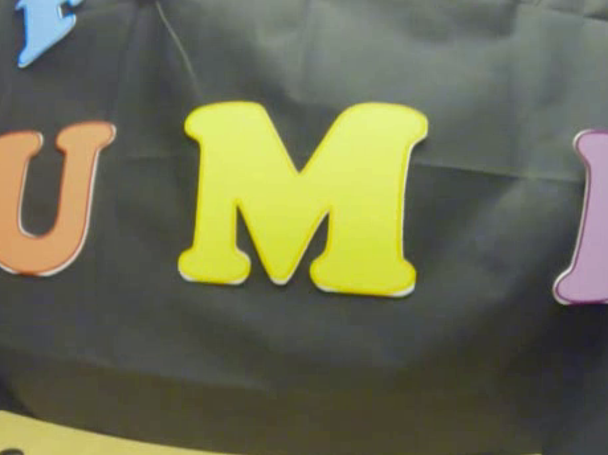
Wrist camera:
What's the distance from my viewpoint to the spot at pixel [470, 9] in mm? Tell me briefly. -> 557 millimeters.
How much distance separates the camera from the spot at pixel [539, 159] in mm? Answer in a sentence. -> That's 537 millimeters.
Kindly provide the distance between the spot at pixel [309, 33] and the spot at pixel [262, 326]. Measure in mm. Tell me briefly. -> Best guess: 508 millimeters.
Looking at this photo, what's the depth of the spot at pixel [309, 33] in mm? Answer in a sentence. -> It's about 593 millimeters away.
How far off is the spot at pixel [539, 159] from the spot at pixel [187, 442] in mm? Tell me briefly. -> About 764 millimeters apart.
